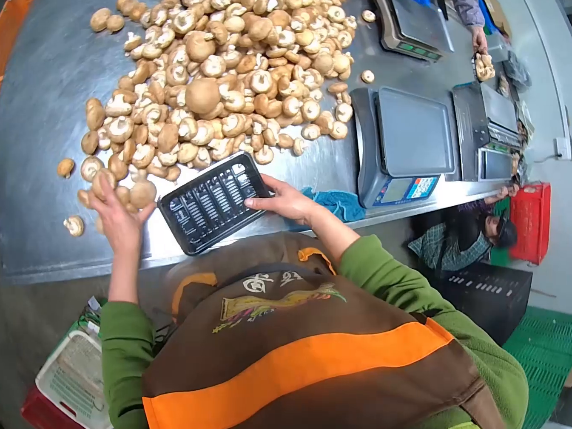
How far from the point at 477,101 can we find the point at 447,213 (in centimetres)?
92.5

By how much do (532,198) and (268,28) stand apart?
6.269 ft

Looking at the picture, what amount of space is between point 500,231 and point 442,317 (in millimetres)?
1315

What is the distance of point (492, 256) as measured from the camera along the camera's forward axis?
1.48 metres

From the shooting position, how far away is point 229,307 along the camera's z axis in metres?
0.26

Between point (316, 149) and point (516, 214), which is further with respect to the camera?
point (516, 214)

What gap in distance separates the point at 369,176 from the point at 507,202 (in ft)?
5.72

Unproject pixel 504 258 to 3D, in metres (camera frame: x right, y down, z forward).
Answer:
(1.586, 0.346, 1.396)

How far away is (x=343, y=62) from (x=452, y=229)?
135.7 cm

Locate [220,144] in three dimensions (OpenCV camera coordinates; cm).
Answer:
(-13.4, -14.0, 50.2)

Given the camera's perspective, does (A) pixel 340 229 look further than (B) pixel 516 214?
No

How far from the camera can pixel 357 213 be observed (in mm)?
692

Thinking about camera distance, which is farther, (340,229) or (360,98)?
(360,98)

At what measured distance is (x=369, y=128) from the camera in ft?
2.07

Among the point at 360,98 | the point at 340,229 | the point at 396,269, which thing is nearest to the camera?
the point at 396,269

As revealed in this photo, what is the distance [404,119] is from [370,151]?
0.14 metres

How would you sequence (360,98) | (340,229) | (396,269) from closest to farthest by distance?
(396,269) → (340,229) → (360,98)

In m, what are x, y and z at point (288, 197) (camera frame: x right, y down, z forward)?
(0.005, -0.031, 0.478)

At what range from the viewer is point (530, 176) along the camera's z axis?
135.7 centimetres

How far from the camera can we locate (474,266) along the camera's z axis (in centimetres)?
166.8

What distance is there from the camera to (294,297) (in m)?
0.27

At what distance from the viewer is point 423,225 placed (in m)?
1.68

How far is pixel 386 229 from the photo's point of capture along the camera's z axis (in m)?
1.88
